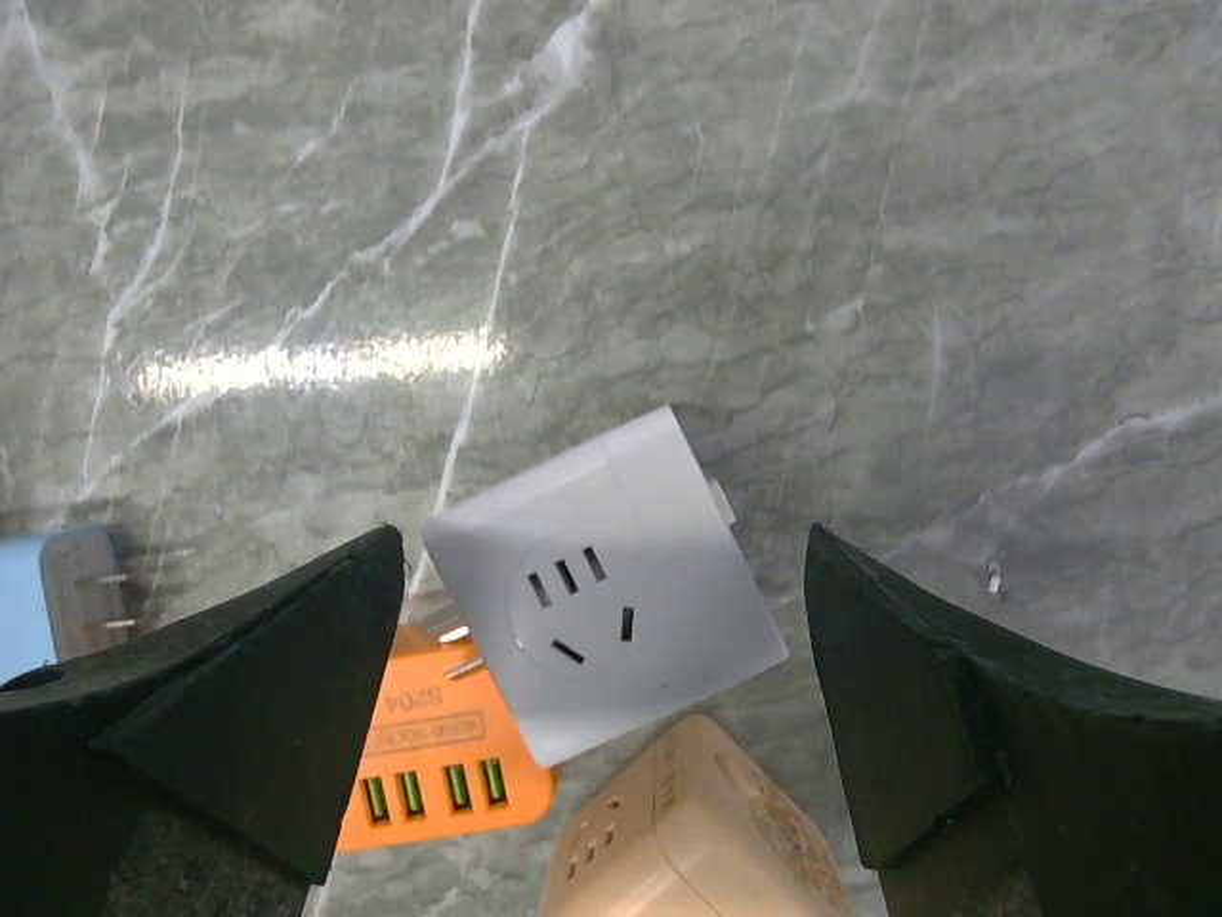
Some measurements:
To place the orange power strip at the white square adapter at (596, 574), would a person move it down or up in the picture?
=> up
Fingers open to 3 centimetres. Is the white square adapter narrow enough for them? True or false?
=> False
